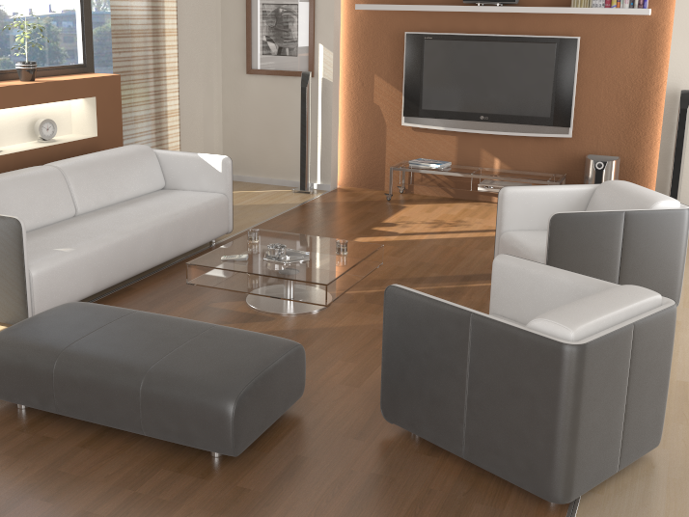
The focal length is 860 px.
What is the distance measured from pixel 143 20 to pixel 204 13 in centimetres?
103

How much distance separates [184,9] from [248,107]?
3.94 ft

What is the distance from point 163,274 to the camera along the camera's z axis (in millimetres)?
5747

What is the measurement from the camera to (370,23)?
26.7 feet

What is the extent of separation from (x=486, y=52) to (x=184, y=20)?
2807 mm

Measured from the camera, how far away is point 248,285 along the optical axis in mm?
4997

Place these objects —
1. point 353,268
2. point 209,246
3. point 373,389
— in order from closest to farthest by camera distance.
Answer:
point 373,389 → point 353,268 → point 209,246

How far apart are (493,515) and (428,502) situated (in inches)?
9.3

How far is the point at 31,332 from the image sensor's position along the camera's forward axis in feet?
12.4

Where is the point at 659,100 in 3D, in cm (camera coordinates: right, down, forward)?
(271, -136, 734)

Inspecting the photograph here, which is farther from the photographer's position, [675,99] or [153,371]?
[675,99]

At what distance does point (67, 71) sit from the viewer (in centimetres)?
679

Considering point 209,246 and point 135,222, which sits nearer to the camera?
point 135,222

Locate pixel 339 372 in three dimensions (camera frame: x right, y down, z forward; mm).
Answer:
(-27, 566, 4279)

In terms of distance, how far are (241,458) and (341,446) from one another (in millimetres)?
415

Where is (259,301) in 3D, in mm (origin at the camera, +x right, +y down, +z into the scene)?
(-522, 261, 5238)

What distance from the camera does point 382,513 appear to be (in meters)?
3.12

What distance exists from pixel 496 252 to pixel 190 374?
2.77 metres

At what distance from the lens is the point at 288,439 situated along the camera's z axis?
362 centimetres

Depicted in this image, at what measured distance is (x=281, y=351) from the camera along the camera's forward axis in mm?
3660

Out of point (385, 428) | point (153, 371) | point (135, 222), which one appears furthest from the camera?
point (135, 222)

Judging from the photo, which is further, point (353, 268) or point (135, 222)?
point (135, 222)

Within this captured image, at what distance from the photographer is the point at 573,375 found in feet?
9.73
